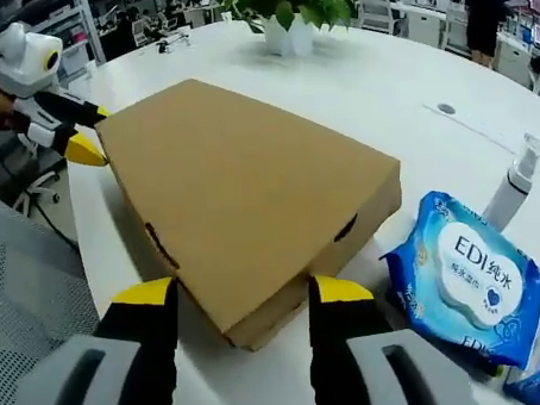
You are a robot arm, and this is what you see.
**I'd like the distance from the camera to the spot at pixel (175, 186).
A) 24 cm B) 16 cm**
B) 16 cm

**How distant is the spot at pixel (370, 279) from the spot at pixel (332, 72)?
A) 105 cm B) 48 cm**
B) 48 cm

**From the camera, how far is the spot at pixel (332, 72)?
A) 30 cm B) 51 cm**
B) 51 cm

